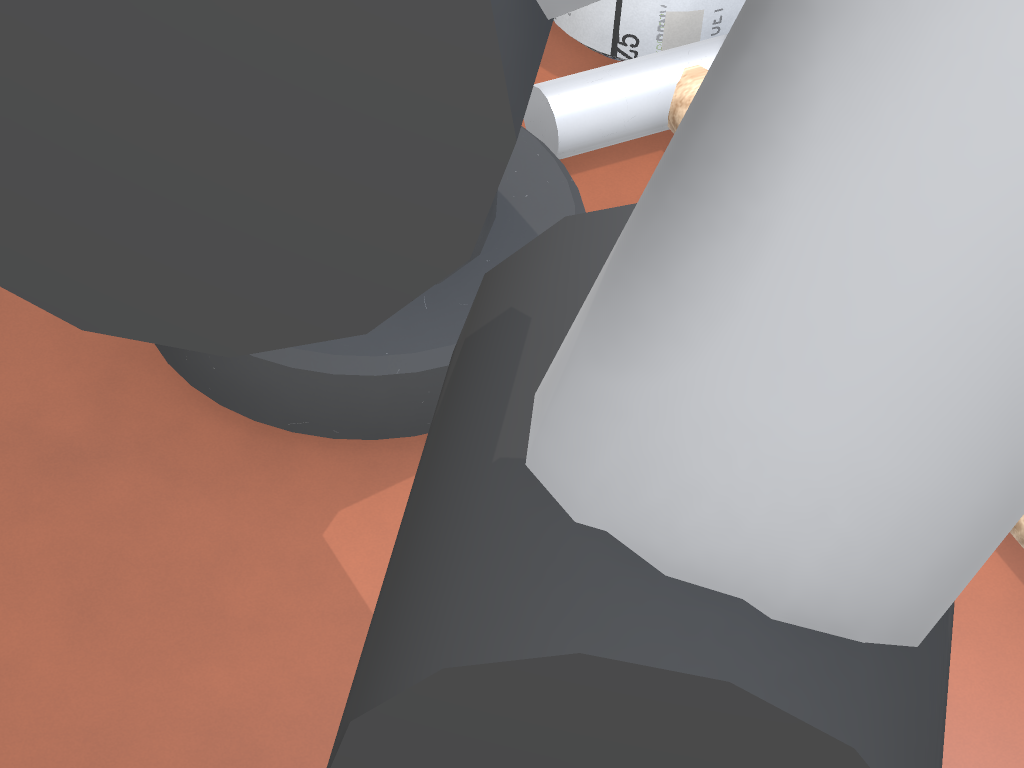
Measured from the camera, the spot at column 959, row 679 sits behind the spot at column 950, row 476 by 12.7 inches.
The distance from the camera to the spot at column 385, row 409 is 28.3 inches.
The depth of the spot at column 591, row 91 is 32.3 inches.
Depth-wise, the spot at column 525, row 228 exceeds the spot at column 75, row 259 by 15.5 inches.
